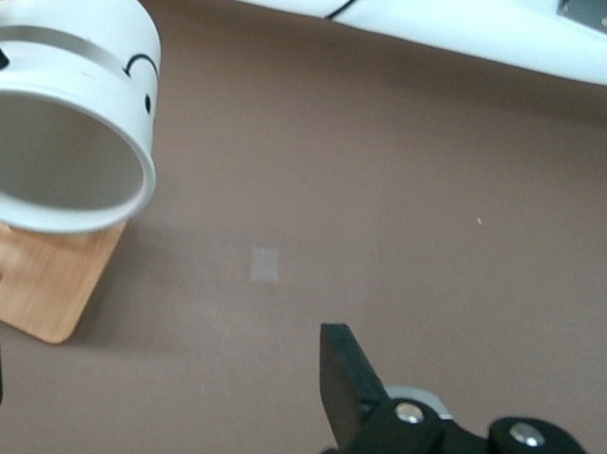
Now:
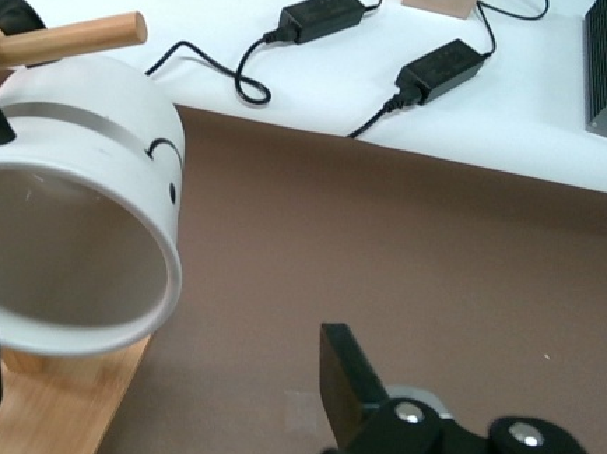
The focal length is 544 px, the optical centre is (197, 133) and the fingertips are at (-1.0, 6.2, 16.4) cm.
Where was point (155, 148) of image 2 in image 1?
[132, 65]
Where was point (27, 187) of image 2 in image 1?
[21, 106]
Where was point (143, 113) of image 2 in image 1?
[121, 32]
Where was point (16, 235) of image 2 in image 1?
[13, 135]
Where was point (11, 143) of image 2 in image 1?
[5, 69]
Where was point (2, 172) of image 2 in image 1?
out of view
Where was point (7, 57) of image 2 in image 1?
out of view
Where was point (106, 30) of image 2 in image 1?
out of view
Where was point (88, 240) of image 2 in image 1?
[77, 139]
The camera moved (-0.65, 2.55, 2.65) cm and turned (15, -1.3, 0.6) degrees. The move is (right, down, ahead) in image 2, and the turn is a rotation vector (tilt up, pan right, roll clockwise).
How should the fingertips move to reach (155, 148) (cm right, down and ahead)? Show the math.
Same point in image 1: (132, 65)
Lens distortion: small
Without the rotation = (132, 65) rotated by (-15, 1.3, -0.6) degrees = (144, 209)
Shift in y = 209 - 148 = 61 px
Pixels from centre = 209 - 133 = 76 px
Depth = (focal length · move down - pixels from centre · move ahead) / shift = (544 · 2.55 - 76 · 2.65) / 61 = (1387.2 - 201.4) / 61 = 1185.8 / 61 = 19.4 cm
Right of the camera = (x - centre x) · depth / focal length = (155 - 197) · 19.4 / 544 = -1.5 cm
Down from the camera = (y - centre y) · depth / focal length = (148 - 133) · 19.4 / 544 = 0.5 cm
From the fingertips = (right, down, depth) - fingertips = (-1.5, 0.5, 19.4) - (-1.0, 6.2, 16.4) = (-0.5, -5.7, 3.0) cm
Between the fingers? no
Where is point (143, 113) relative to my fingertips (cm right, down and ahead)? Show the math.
Same point in image 1: (121, 32)
Lens distortion: small
Without the rotation = (121, 32) rotated by (-15, 1.3, -0.6) degrees = (134, 176)
Shift in y = 176 - 113 = 63 px
Pixels from centre = 176 - 133 = 43 px
Depth = (focal length · move down - pixels from centre · move ahead) / shift = (544 · 2.55 - 43 · 2.65) / 63 = (1387.2 - 113.95) / 63 = 1273.25 / 63 = 20.2 cm
Right of the camera = (x - centre x) · depth / focal length = (143 - 197) · 20.2 / 544 = -2.0 cm
Down from the camera = (y - centre y) · depth / focal length = (113 - 133) · 20.2 / 544 = -0.7 cm
From the fingertips = (right, down, depth) - fingertips = (-2.0, -0.7, 20.2) - (-1.0, 6.2, 16.4) = (-1.0, -6.9, 3.8) cm
Between the fingers? no
